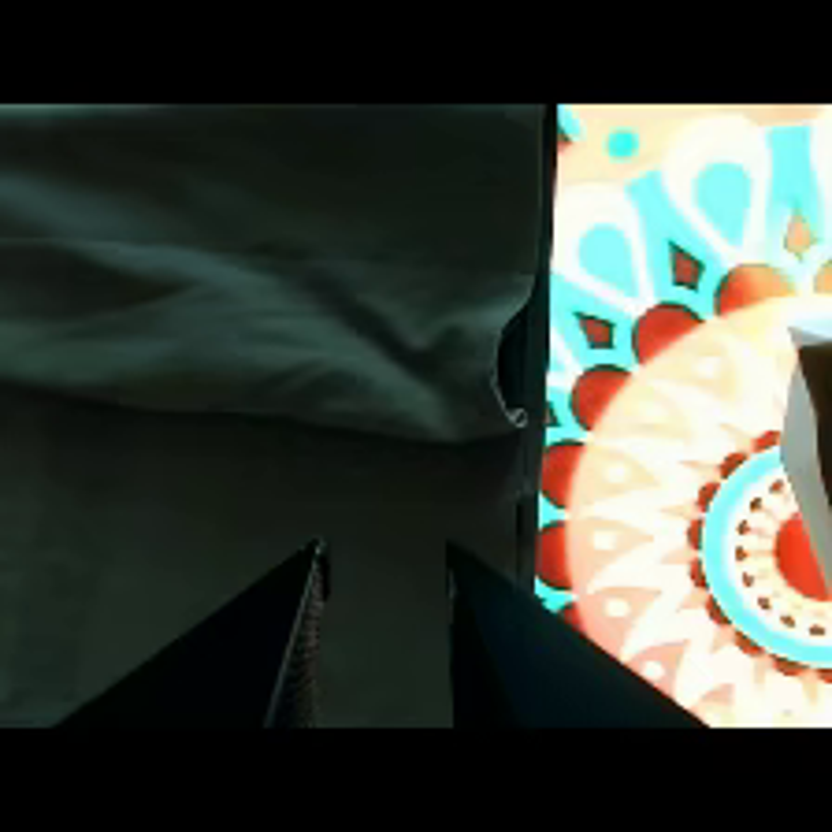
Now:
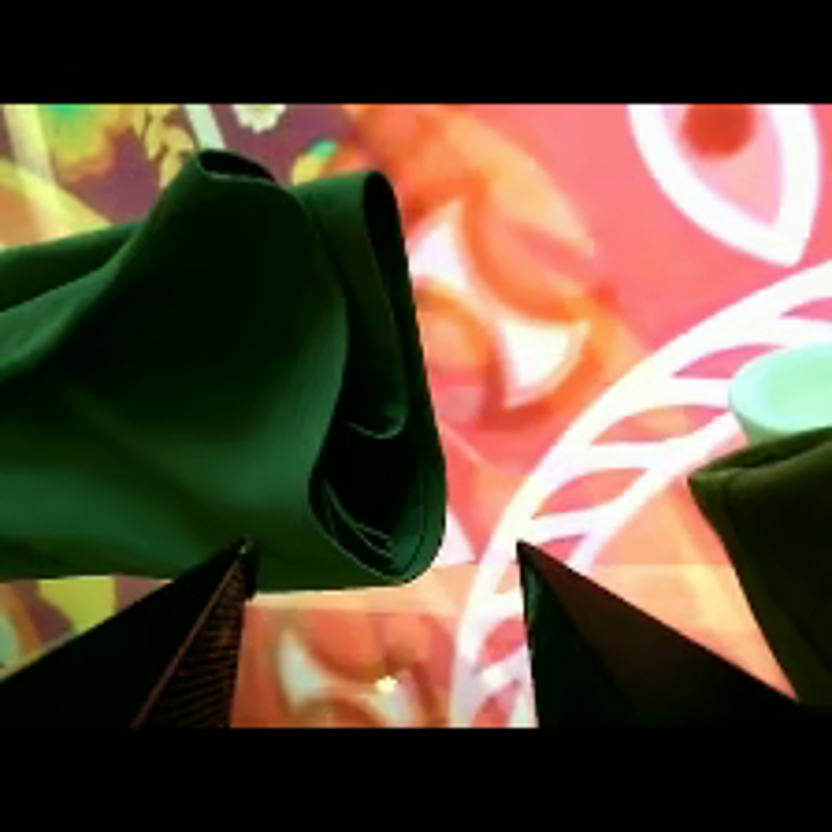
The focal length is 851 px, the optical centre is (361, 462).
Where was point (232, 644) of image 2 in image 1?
on the gripper
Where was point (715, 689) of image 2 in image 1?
on the gripper
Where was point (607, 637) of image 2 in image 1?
on the gripper
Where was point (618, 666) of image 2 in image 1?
on the gripper
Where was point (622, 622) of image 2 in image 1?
on the gripper
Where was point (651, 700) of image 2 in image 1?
on the gripper
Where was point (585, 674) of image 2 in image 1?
on the gripper
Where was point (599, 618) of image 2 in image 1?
on the gripper
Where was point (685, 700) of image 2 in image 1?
on the gripper
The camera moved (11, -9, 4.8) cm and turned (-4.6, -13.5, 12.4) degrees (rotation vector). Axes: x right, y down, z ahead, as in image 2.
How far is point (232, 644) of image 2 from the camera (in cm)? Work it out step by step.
Same point in image 1: it moves with the camera, so can't triangulate
Depth by eye ≈ 15.1 cm
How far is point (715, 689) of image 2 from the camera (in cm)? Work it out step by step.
Same point in image 1: it moves with the camera, so can't triangulate
Depth by eye ≈ 10.7 cm
